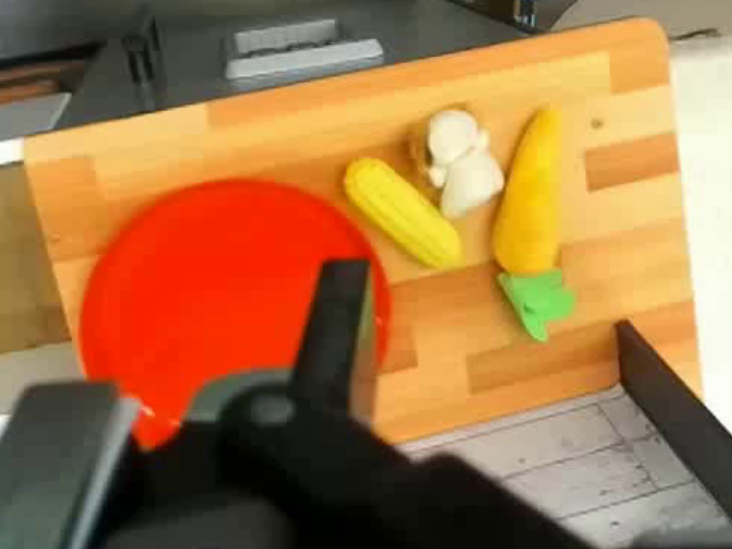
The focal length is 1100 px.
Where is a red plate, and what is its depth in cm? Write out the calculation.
Position in the image: (200, 287)
Edge pixels: (80, 352), (367, 241)
Apparent size = √((367 − 80)² + (352 − 241)²) = 308 px
True size ≈ 18.0 cm
Distance from the camera = focal length × true size / apparent size = 1100 × 18.0 / 308 = 64.3 cm
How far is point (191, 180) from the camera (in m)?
0.645
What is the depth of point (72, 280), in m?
0.642
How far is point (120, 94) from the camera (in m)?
0.708
